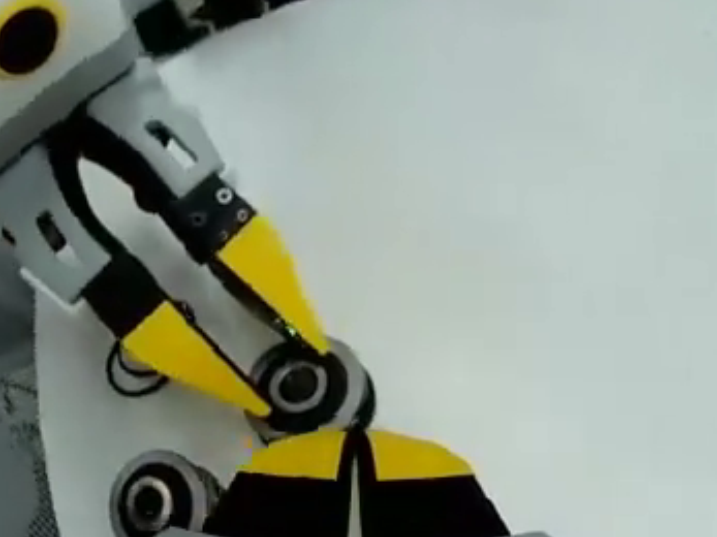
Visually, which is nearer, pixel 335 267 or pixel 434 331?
pixel 434 331

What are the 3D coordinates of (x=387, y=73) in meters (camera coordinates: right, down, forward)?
(0.022, -0.148, 0.308)

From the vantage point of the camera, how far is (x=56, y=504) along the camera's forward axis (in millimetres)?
135

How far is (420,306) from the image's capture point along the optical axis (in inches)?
6.68

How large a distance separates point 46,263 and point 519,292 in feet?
0.560

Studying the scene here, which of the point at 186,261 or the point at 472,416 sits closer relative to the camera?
the point at 472,416

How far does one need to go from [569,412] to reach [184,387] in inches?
5.71

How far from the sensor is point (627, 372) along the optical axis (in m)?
0.130

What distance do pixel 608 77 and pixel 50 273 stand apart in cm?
33.3

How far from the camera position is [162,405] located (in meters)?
0.163

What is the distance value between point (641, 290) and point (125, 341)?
0.184 meters

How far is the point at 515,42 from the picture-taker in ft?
1.004

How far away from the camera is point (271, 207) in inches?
9.05

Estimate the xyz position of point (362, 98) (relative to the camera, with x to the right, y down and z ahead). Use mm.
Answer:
(3, -118, 288)

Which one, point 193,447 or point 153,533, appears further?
point 193,447

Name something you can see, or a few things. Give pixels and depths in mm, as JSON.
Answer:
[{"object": "wheel", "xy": [306, 387], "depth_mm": 135}]

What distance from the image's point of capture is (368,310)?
174 millimetres

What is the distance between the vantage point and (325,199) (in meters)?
0.224
